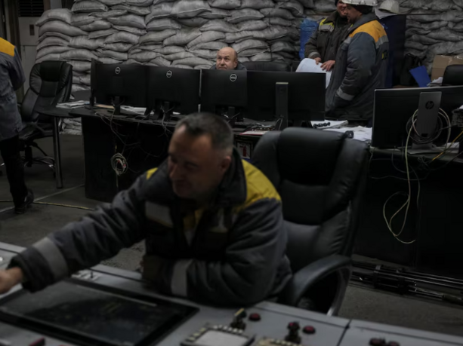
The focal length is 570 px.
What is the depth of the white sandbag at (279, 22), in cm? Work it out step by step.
Opposite edges: (263, 19), (292, 23)
Actual span ≈ 32.3 cm
Apparent span = √((292 − 263)² + (23 − 19)²) = 29 px
Distance from the camera = focal length × actual span / apparent span = 570 × 32.3 / 29 = 634.9 cm
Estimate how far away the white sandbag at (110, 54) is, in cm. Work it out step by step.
Opposite edges: (96, 51), (127, 57)
Actual span ≈ 37.7 cm
Apparent span = √((127 − 96)² + (57 − 51)²) = 32 px
Distance from the camera = focal length × actual span / apparent span = 570 × 37.7 / 32 = 671.5 cm
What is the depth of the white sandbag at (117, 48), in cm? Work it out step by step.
Opposite edges: (102, 45), (130, 48)
Actual span ≈ 33.0 cm
Apparent span = √((130 − 102)² + (48 − 45)²) = 28 px
Distance from the camera = focal length × actual span / apparent span = 570 × 33.0 / 28 = 671.8 cm
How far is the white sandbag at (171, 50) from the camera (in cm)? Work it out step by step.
Opposite edges: (154, 51), (184, 48)
Actual span ≈ 34.6 cm
Apparent span = √((184 − 154)² + (51 − 48)²) = 30 px
Distance from the camera = focal length × actual span / apparent span = 570 × 34.6 / 30 = 657.4 cm
